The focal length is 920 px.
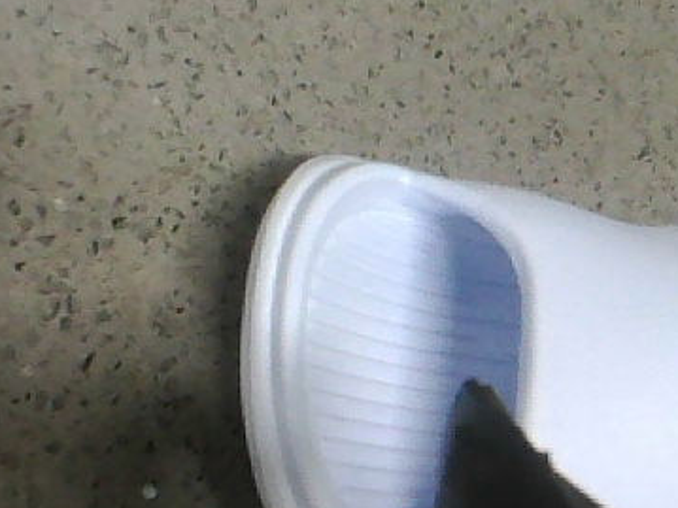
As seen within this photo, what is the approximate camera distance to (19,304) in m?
0.164

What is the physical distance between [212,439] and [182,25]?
8.6 cm

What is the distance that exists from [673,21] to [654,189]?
2.19 inches

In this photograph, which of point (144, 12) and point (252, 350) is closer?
point (252, 350)

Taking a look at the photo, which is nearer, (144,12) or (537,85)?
(144,12)

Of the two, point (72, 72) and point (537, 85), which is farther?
point (537, 85)

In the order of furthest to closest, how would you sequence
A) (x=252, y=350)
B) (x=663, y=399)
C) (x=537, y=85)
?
1. (x=537, y=85)
2. (x=663, y=399)
3. (x=252, y=350)

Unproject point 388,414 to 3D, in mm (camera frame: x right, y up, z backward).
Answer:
(9, -31, -181)

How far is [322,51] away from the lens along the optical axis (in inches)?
8.45

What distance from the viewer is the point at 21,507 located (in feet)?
0.517

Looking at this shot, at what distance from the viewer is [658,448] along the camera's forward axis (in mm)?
184

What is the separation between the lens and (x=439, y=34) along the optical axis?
237mm

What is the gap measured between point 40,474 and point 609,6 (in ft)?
0.676

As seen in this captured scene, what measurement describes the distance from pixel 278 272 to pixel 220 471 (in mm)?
44

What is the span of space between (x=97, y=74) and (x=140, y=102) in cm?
1.0

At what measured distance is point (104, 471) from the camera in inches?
6.61

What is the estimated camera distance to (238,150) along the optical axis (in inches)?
7.74

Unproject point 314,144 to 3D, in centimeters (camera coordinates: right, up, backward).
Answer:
(-0.6, 2.5, -20.8)

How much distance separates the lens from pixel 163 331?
0.179 m

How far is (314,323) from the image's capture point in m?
0.173

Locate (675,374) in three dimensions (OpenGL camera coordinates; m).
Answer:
(0.064, -0.023, -0.187)

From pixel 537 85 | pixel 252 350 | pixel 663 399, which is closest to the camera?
pixel 252 350

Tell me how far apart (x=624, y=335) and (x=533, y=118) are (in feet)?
0.274
